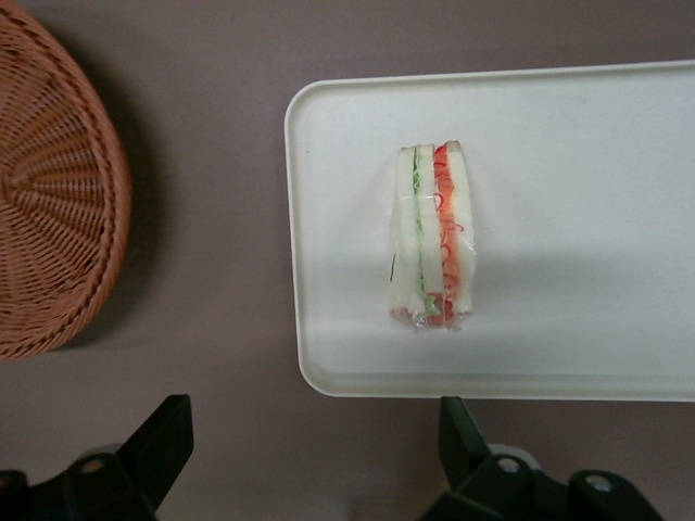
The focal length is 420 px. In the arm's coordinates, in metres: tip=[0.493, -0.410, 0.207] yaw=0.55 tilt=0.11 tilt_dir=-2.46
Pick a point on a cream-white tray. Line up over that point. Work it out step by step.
Cream-white tray: pixel (586, 217)
Going straight down, the gripper lands at: (360, 284)
Error right in the image ≈ 0.181 m
Error up in the image ≈ 0.057 m
Image right, in the arm's axes = (cos(yaw), sin(yaw)) = (cos(0.55), sin(0.55)) = (0.853, 0.523)
Image up, in the arm's axes = (-sin(yaw), cos(yaw)) = (-0.523, 0.853)
Move = error right · image right + error up · image up = 0.181 · (0.853, 0.523) + 0.057 · (-0.523, 0.853) = (0.125, 0.143) m
Goal = tip + move = (0.493, -0.410) + (0.125, 0.143) = (0.618, -0.267) m
Length of the move = √(0.125² + 0.143²) = 0.190 m
Already lined up (within 0.02 m)? 0.190 ≥ 0.02, so no
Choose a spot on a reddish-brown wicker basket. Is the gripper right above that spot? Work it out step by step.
Reddish-brown wicker basket: pixel (54, 217)
Going straight down, the gripper lands at: (360, 284)
Error right in the image ≈ -0.263 m
Error up in the image ≈ 0.060 m
Image right, in the arm's axes = (cos(yaw), sin(yaw)) = (cos(0.55), sin(0.55)) = (0.853, 0.523)
Image up, in the arm's axes = (-sin(yaw), cos(yaw)) = (-0.523, 0.853)
Move = error right · image right + error up · image up = -0.263 · (0.853, 0.523) + 0.060 · (-0.523, 0.853) = (-0.256, -0.086) m
Goal = tip + move = (0.493, -0.410) + (-0.256, -0.086) = (0.237, -0.496) m
Length of the move = √((-0.256)² + (-0.086)²) = 0.270 m
Lined up (within 0.02 m)? 0.270 ≥ 0.02, so no
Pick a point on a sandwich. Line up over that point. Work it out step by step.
Sandwich: pixel (433, 239)
Going straight down, the gripper lands at: (360, 284)
Error right in the image ≈ 0.054 m
Error up in the image ≈ 0.048 m
Image right, in the arm's axes = (cos(yaw), sin(yaw)) = (cos(0.55), sin(0.55)) = (0.853, 0.523)
Image up, in the arm's axes = (-sin(yaw), cos(yaw)) = (-0.523, 0.853)
Move = error right · image right + error up · image up = 0.054 · (0.853, 0.523) + 0.048 · (-0.523, 0.853) = (0.021, 0.069) m
Goal = tip + move = (0.493, -0.410) + (0.021, 0.069) = (0.514, -0.341) m
Length of the move = √(0.021² + 0.069²) = 0.072 m
Already lined up (within 0.02 m)? 0.072 ≥ 0.02, so no
